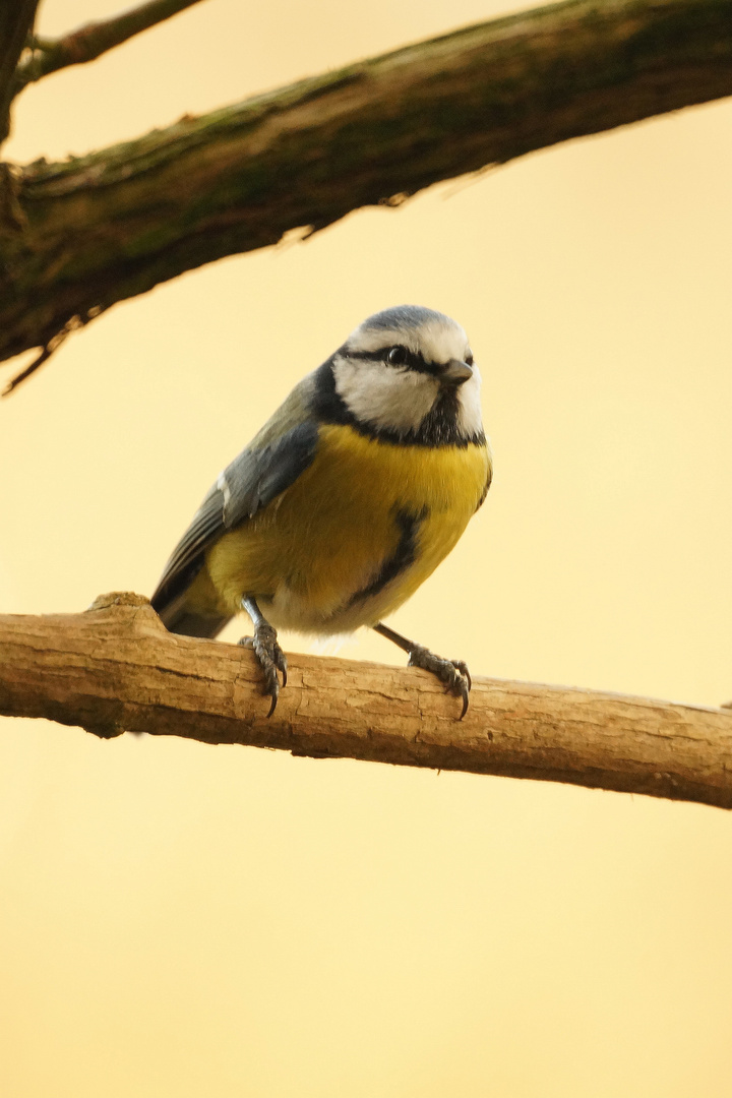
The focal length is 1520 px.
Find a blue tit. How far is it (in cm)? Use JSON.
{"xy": [343, 496], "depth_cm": 27.4}
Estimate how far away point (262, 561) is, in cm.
28.5
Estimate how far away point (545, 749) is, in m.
0.266
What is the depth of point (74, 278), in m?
0.250
